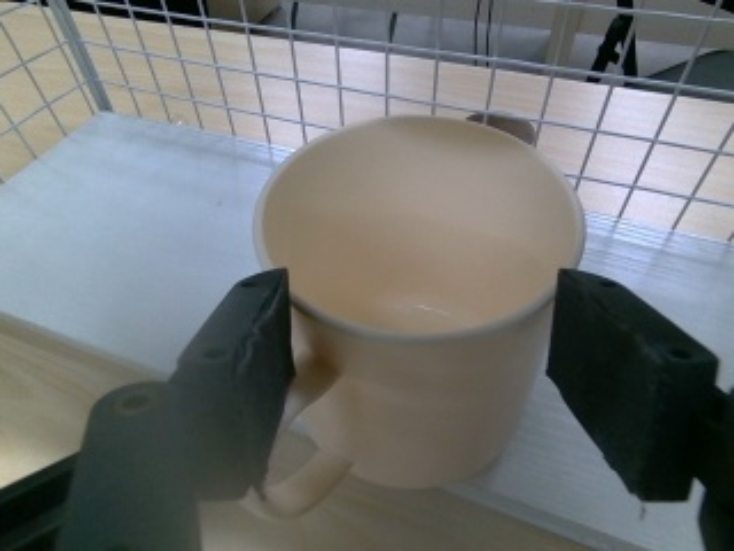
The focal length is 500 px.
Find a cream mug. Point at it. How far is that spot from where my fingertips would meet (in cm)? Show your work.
Where the fingertips would meet: at (416, 313), depth ≈ 11.2 cm
Cream mug: at (420, 219), depth ≈ 19.0 cm
Ahead = object depth − fingertip depth = 19.0 − 11.2 = 7.8 cm
Right of the fingertips ≈ 0.8 cm
Down from the fingertips ≈ -3.0 cm
Distance = √(ahead² + right² + down²) = √(7.8² + 0.8² + (-3.0)²) = 8.4 cm
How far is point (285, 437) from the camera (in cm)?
19.5
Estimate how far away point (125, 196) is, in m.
0.277
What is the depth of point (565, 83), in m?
0.367
